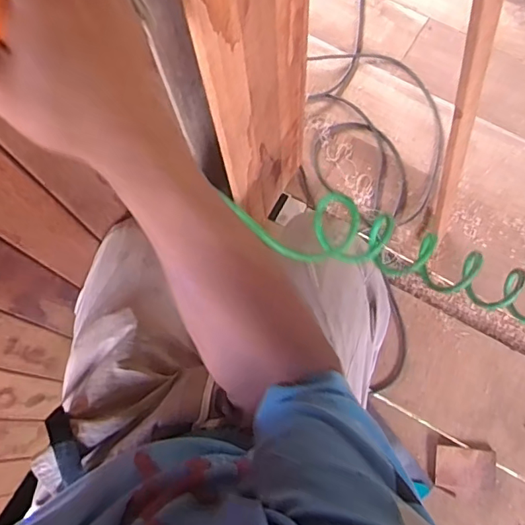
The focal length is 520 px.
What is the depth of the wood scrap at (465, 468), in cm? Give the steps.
Edges: (434, 468), (495, 468)
Actual span ≈ 10.0 cm
Span in the image = 495 - 434 = 61 px
Distance from the camera = focal length × actual span / span in the image = 520 × 10.0 / 61 = 85.2 cm
